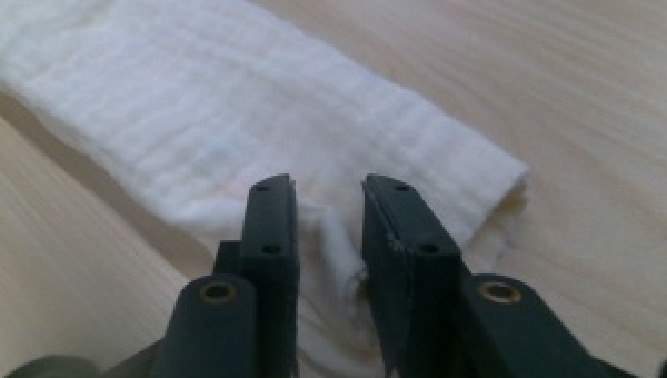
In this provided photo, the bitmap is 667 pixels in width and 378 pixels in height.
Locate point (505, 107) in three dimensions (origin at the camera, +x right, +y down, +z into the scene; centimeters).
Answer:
(5.0, -2.4, 14.6)

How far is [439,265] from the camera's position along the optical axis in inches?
2.90

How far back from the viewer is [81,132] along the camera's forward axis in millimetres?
127

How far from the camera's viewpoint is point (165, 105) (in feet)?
0.43

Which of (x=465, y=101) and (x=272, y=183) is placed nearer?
(x=272, y=183)

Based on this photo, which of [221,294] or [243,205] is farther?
[243,205]

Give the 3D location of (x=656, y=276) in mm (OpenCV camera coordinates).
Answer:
(75, 20, 120)

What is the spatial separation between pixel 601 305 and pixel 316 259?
6.8cm

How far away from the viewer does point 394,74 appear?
0.507 feet

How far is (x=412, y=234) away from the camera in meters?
0.08

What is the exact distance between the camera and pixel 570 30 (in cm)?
16.1

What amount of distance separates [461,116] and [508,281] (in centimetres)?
8.1

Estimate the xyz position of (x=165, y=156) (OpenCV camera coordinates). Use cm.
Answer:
(-4.2, -0.8, 11.7)

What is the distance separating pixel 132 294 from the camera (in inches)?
4.75

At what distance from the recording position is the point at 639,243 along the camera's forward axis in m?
0.12

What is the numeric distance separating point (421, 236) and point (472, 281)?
0.40 inches

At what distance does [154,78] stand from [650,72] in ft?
0.48

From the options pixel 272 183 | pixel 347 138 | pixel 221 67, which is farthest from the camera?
pixel 221 67

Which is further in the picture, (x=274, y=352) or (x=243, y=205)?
(x=243, y=205)

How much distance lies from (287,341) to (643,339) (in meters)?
0.09

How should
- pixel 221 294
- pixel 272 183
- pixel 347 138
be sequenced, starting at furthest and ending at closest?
pixel 347 138 > pixel 272 183 > pixel 221 294

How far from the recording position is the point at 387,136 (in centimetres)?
11.5
